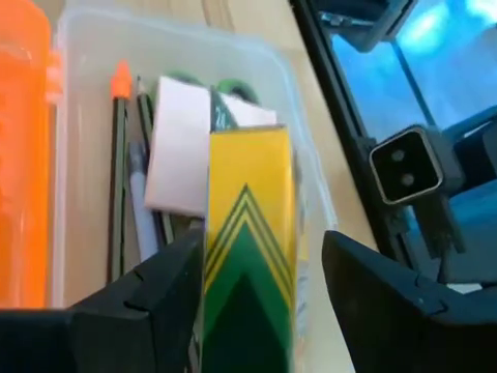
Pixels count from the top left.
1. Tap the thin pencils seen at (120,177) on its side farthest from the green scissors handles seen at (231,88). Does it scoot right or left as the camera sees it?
right
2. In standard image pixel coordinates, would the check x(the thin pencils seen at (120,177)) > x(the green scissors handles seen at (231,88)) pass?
no
